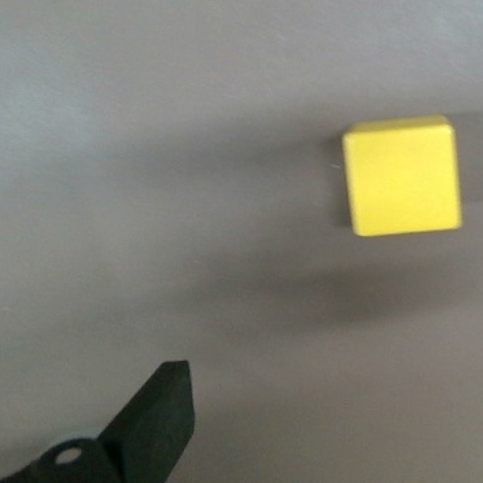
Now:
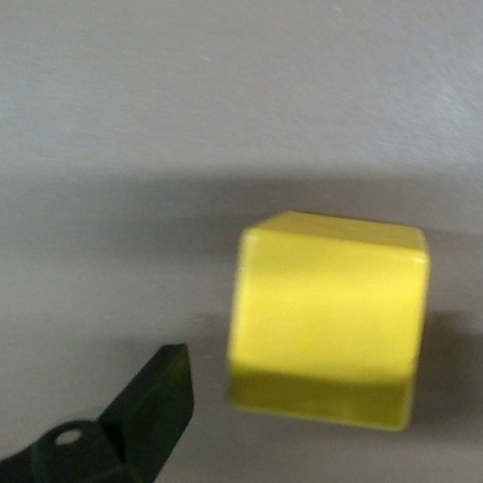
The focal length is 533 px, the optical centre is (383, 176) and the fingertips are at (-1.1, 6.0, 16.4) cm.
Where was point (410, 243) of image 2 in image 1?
[440, 122]
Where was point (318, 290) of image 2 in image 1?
[395, 169]
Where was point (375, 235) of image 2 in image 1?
[416, 122]
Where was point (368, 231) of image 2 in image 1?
[411, 121]
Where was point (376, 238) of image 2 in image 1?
[418, 123]
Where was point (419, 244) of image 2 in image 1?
[445, 122]
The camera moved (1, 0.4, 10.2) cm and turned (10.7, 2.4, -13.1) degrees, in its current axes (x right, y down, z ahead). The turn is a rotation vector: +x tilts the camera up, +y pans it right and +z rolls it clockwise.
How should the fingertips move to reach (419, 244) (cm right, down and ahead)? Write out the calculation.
Same point in image 1: (445, 122)
Lens distortion: too large to triangulate
Depth ≈ 15.0 cm
Right of the camera = (x − centre x) × depth / focal length = (419 − 383) × 15.0 / 533 = 1.0 cm
Down from the camera = (y − centre y) × depth / focal length = (244 − 176) × 15.0 / 533 = 1.9 cm
From the fingertips = (right, down, depth) − fingertips = (1.0, 1.9, 15.0) − (-1.1, 6.0, 16.4) = (2.1, -4.1, -1.4) cm
Is that point where the fingertips would close? no
